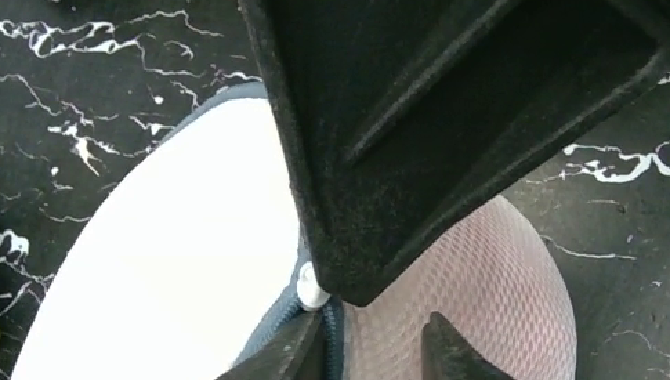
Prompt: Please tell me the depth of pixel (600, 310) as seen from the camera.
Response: 27.9 cm

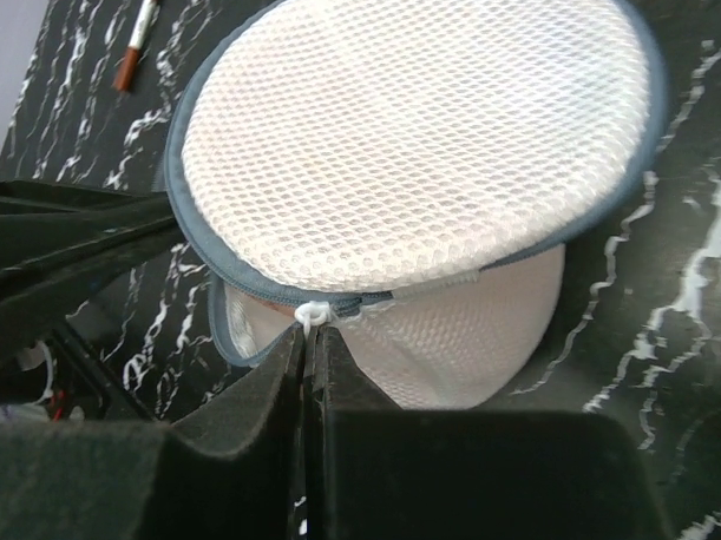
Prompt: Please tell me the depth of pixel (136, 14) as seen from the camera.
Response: 49.0 cm

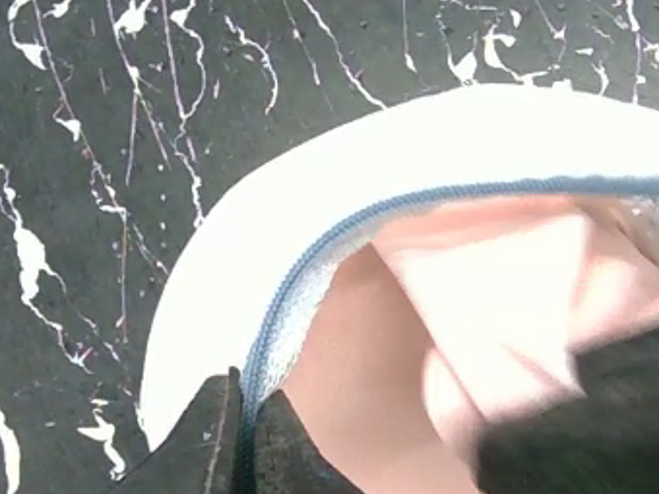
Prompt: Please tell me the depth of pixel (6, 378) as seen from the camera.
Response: 30.4 cm

